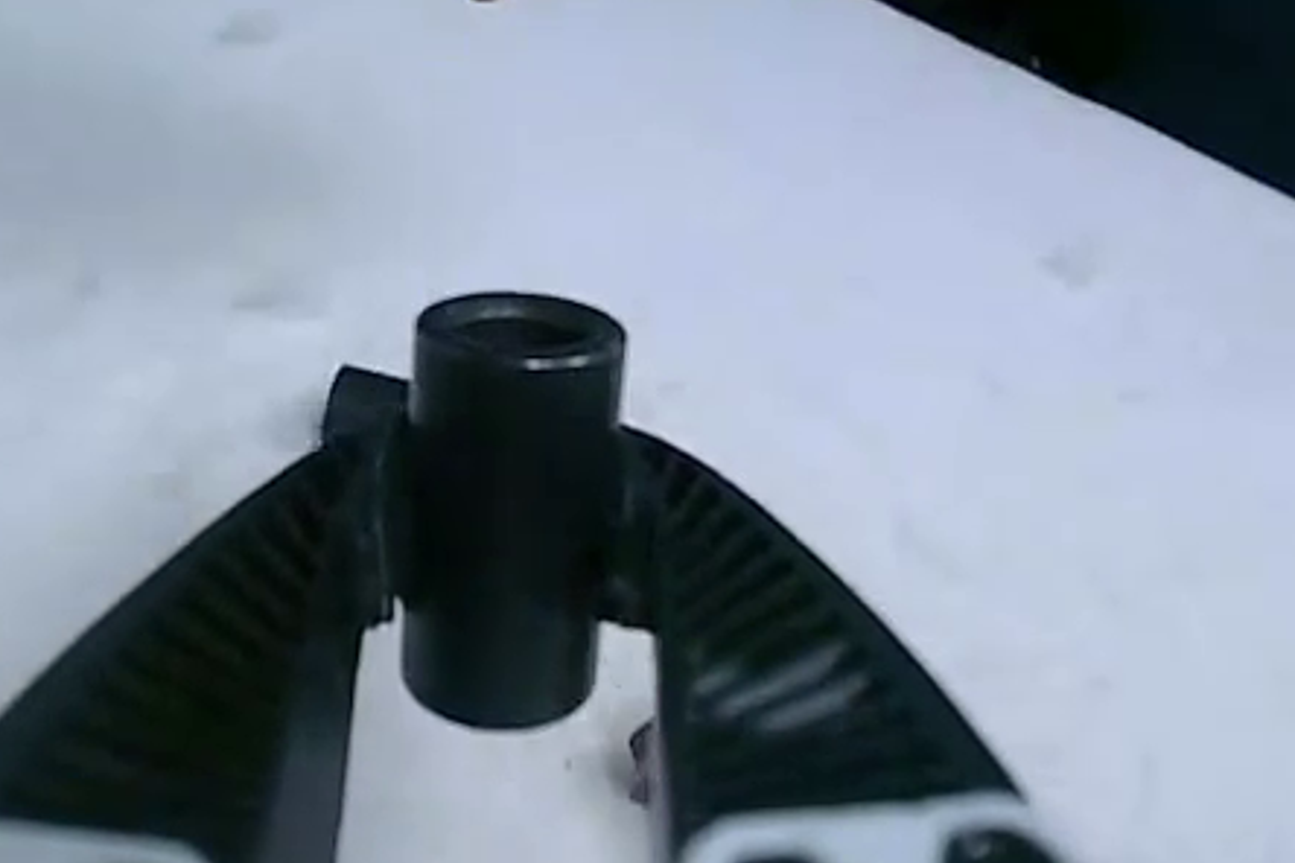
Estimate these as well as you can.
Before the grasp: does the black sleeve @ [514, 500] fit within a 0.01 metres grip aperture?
no

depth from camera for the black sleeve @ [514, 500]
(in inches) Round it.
Roughly 5 inches from the viewpoint.

